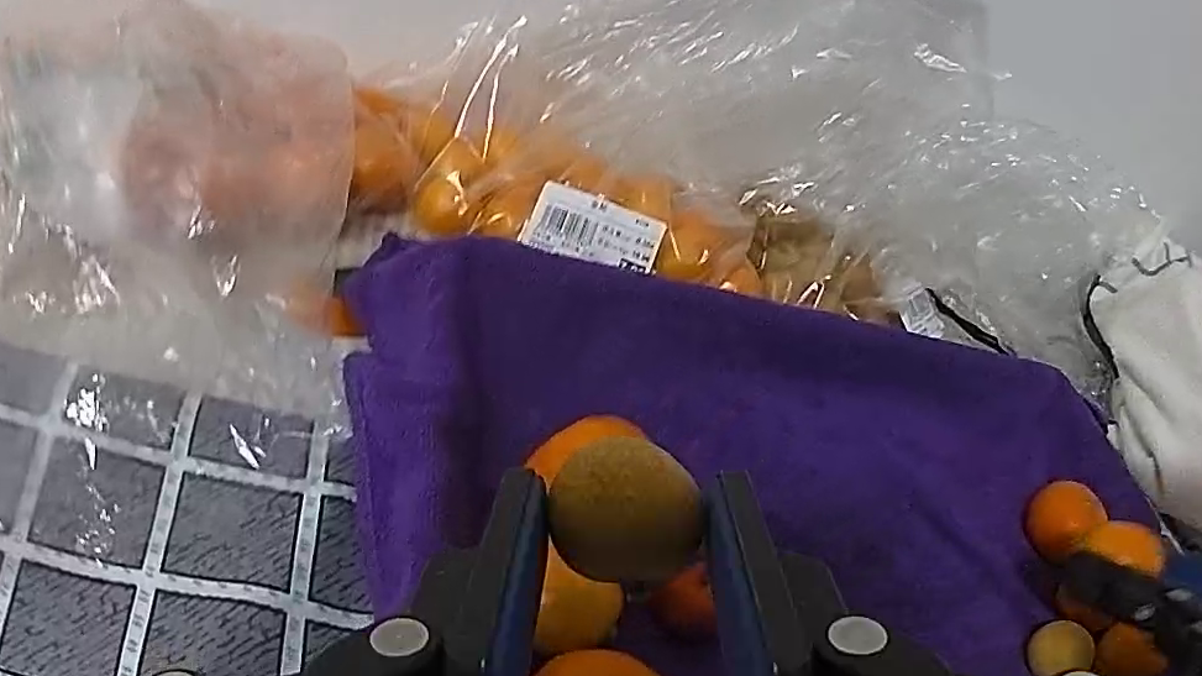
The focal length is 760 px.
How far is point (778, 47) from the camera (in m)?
0.372
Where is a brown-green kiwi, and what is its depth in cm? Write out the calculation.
Position in the image: (625, 514)
Edges: (626, 439), (626, 583)
Size in the image = 583 − 439 = 144 px
True size ≈ 2.3 cm
Distance from the camera = focal length × true size / size in the image = 760 × 2.3 / 144 = 12.1 cm
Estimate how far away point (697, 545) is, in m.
0.117
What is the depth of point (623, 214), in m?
0.341
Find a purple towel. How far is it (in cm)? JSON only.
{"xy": [893, 454], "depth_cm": 31.9}
